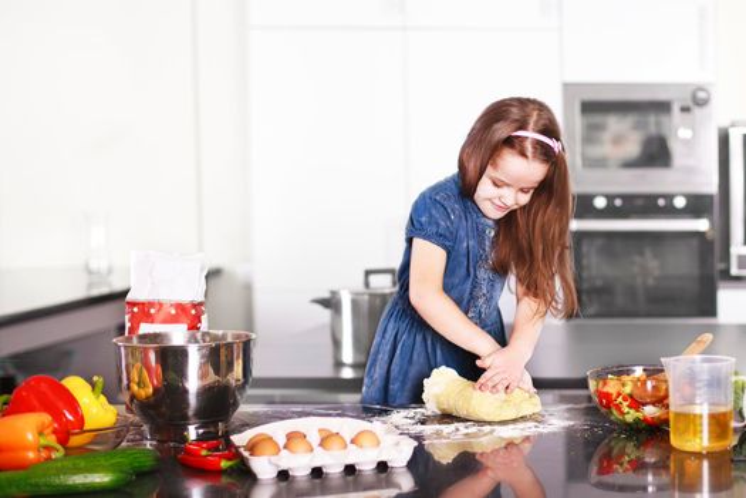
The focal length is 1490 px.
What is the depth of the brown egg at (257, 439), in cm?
212.5
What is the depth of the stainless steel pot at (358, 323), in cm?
328.3
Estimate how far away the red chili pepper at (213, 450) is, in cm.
213.5
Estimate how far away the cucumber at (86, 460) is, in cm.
205.5
